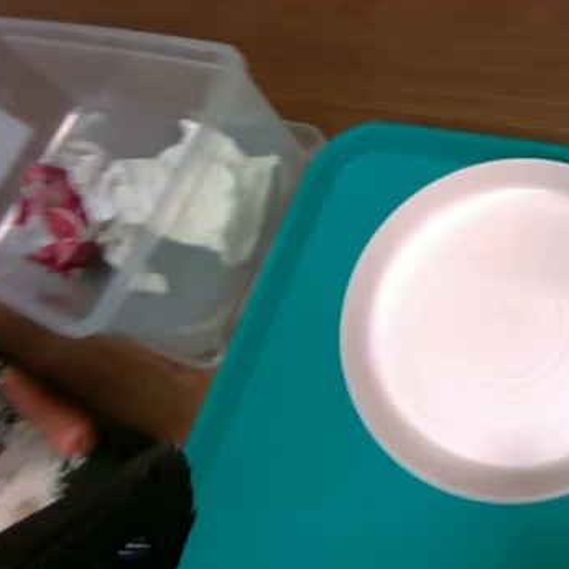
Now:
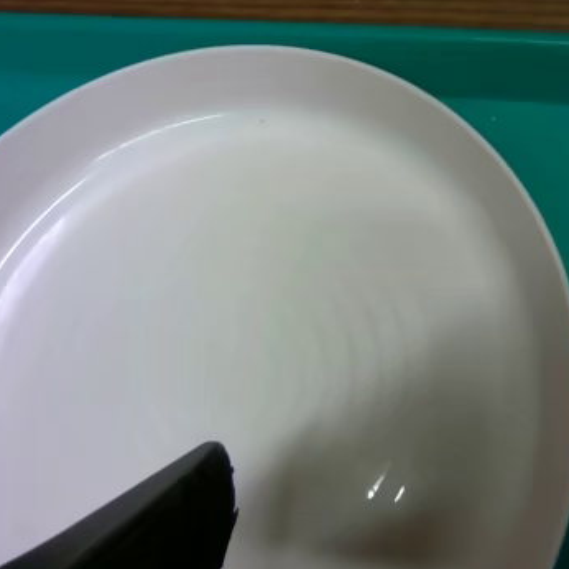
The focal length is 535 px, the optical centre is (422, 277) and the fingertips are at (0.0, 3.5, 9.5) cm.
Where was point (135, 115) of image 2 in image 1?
[475, 188]
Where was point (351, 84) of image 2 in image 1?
out of view
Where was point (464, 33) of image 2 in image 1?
out of view
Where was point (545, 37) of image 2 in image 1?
out of view
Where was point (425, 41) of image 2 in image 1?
out of view
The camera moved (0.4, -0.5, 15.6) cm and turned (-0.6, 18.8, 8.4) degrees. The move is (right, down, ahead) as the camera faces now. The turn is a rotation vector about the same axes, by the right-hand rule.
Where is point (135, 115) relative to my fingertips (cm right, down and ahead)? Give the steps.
In image 1: (475, 188)
Lens distortion: small
Without the rotation = (475, 188) rotated by (0.6, -18.8, -8.4) degrees = (283, 186)
Disparity in x = 283 − 135 = 148 px
Pixels from centre = 283 − 422 = -139 px
Depth = (focal length × move right − pixels from centre × move ahead) / disparity = (535 × 0.4 − (-139) × 15.6) / 148 = (214 − (-2168.4)) / 148 = 2382.4 / 148 = 16.1 cm
Right of the camera = (x − centre x) × depth / focal length = (135 − 422) × 16.1 / 535 = -8.6 cm
Down from the camera = (y − centre y) × depth / focal length = (115 − 277) × 16.1 / 535 = -4.9 cm
From the fingertips = (right, down, depth) − fingertips = (-8.6, -4.9, 16.1) − (0.0, 3.5, 9.5) = (-8.6, -8.4, 6.6) cm
Would the fingertips close on that exact spot? no
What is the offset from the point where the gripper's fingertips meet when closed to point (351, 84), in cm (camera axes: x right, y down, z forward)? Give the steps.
In image 1: out of view, so can't triangulate
Depth by eye ≈ 15.0 cm
Right of the camera = (x − centre x) × depth / focal length = (351 − 422) × 15.0 / 535 = -2.0 cm
Down from the camera = (y − centre y) × depth / focal length = (84 − 277) × 15.0 / 535 = -5.4 cm
From the fingertips = (right, down, depth) − fingertips = (-2.0, -5.4, 15.0) − (0.0, 3.5, 9.5) = (-2.0, -8.9, 5.5) cm
Would the fingertips close on that exact spot? no
